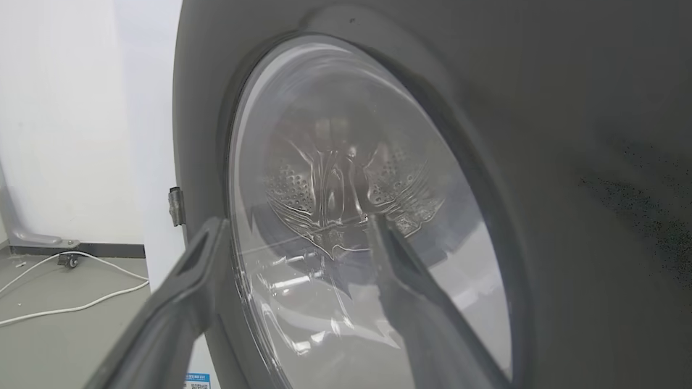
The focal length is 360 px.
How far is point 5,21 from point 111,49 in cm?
29.2

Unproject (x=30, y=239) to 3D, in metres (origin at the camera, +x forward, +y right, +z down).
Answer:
(0.993, -0.991, 0.140)

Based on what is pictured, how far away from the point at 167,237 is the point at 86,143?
2.436 ft

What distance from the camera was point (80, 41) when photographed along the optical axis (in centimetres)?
85.3

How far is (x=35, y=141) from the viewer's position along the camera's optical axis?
928 mm

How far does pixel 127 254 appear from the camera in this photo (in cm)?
108.7

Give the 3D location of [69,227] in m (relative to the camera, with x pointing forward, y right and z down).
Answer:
(1.027, -0.878, 0.103)

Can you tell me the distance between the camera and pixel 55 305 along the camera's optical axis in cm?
85.1

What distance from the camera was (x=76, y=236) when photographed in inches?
41.06

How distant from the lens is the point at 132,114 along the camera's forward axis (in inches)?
15.57

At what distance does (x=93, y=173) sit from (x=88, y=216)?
0.15 metres

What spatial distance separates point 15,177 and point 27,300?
1.265 feet

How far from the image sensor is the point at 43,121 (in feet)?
2.99

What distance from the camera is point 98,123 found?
0.93 meters

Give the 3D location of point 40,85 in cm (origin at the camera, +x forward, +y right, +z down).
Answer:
(87.8, -83.6, -30.4)

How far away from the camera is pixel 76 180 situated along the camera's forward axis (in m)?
0.98

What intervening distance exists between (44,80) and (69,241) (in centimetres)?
49.4
